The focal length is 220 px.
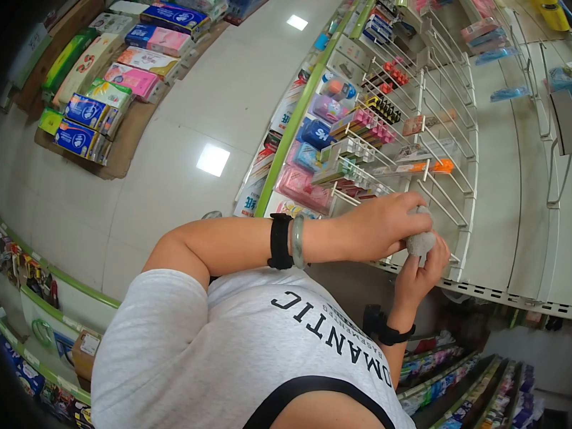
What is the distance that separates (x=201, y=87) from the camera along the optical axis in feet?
3.873

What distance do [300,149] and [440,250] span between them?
0.709 meters

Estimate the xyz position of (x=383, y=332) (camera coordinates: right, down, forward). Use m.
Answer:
(0.176, 0.223, 0.335)

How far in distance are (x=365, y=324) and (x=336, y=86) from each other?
1004mm

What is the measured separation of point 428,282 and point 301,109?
90.9 centimetres

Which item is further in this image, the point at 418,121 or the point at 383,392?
the point at 418,121

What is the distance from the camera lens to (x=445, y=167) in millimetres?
379

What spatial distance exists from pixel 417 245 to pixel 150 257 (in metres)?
0.342

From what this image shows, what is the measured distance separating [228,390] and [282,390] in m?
0.046

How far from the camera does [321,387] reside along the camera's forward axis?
0.154 m

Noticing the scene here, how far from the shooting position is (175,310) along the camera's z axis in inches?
6.47

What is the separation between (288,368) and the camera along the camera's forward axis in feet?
0.511

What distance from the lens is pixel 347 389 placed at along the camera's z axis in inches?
6.40

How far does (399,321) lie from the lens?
0.303 meters

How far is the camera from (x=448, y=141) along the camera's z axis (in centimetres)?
45.8

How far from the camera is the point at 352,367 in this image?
202 millimetres

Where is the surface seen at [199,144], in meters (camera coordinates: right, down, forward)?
(-0.529, -0.413, 1.200)

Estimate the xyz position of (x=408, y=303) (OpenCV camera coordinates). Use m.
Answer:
(0.195, 0.148, 0.295)

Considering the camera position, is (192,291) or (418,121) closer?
(192,291)

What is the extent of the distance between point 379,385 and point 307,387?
0.385 ft
